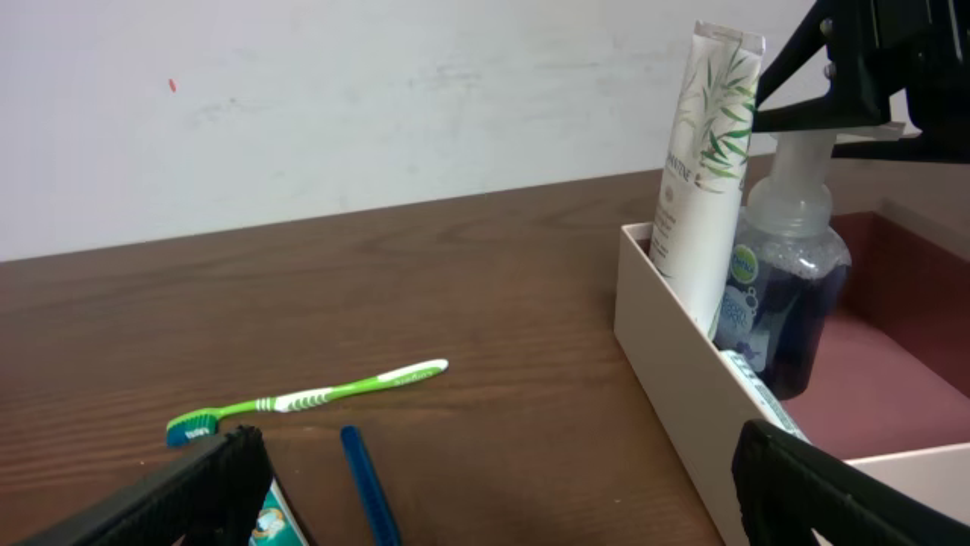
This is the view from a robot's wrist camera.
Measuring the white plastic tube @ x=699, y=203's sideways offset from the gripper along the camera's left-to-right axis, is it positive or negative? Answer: positive
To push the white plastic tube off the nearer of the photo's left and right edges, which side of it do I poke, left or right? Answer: left
